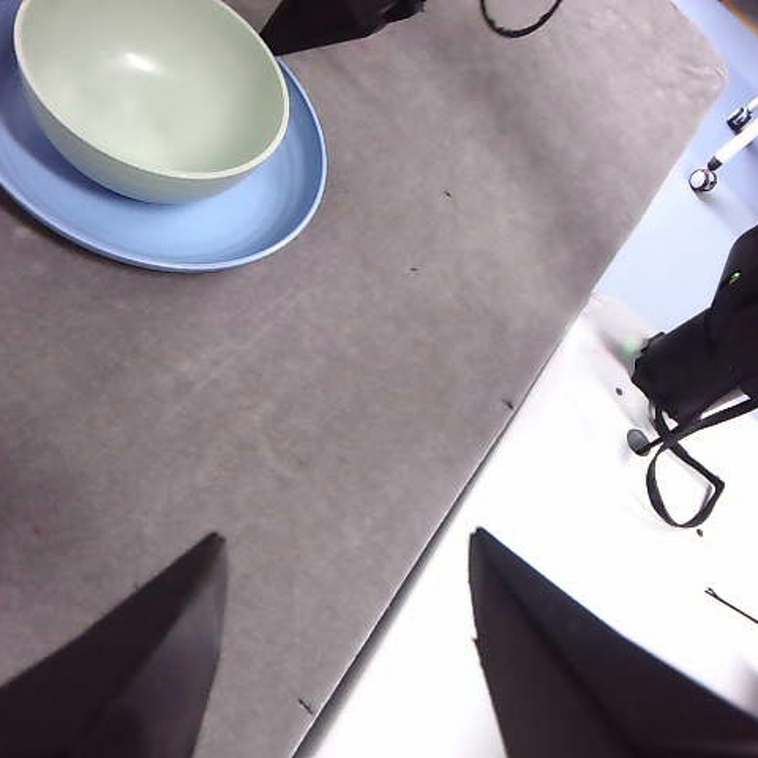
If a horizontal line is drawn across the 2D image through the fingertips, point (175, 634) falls below it.
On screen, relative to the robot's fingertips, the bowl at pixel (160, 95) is higher.
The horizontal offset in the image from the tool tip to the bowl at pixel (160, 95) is 0.114m to the left.
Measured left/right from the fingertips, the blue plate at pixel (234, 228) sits 0.067m to the left.
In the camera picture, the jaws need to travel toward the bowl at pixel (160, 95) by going up.
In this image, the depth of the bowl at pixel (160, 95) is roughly 0.429m.
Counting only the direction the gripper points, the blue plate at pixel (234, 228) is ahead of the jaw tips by 0.311m.
